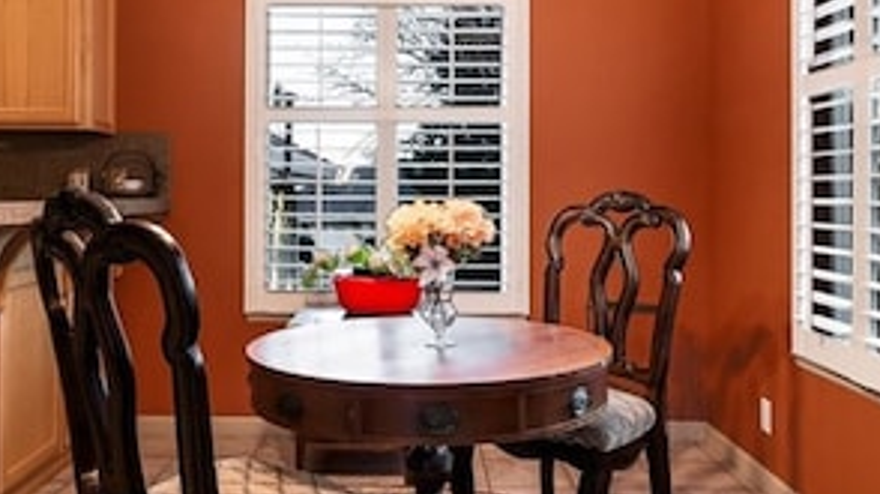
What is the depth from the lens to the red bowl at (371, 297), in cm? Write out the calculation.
Opposite edges: (334, 295), (419, 295)
Physical size across the line of sight: about 27.1 cm
Size in the image = 419 - 334 = 85 px
Focal length: about 790 px
Distance from the camera = focal length * physical size / size in the image = 790 * 27.1 / 85 = 251.9 cm
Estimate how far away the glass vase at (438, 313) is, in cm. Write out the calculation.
Opposite edges: (434, 269), (439, 348)
Physical size across the line of sight: about 20.4 cm
Size in the image = sqrt((439 - 434)^2 + (348 - 269)^2) = 79 px
Distance from the camera = focal length * physical size / size in the image = 790 * 20.4 / 79 = 204.0 cm
